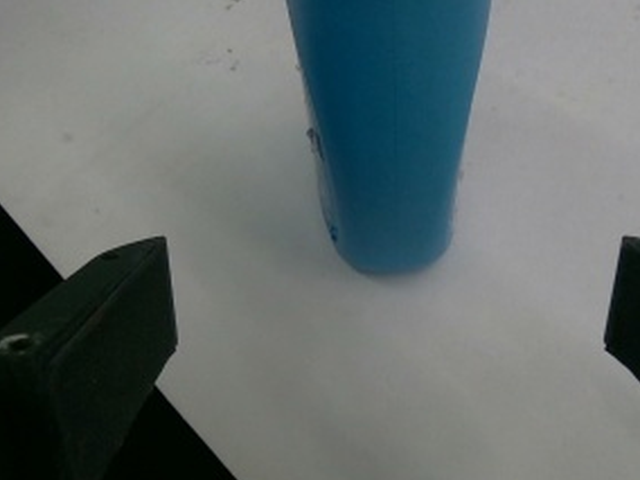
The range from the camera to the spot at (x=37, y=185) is 225 mm.
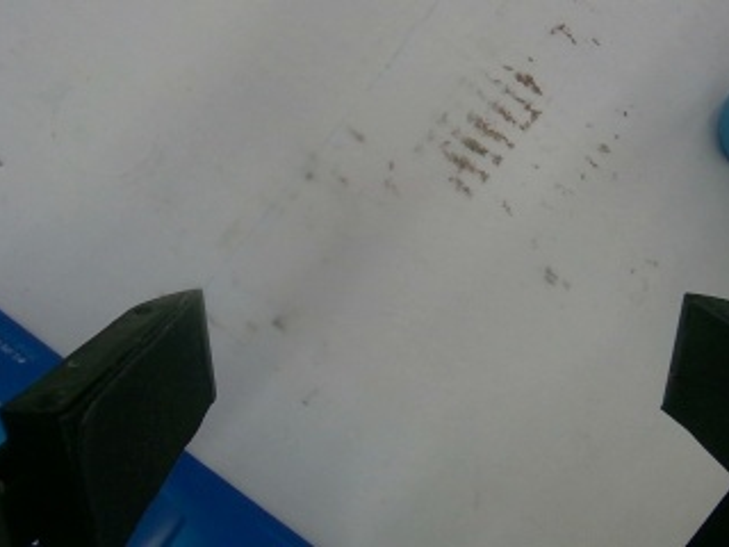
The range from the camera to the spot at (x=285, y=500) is 256 mm.
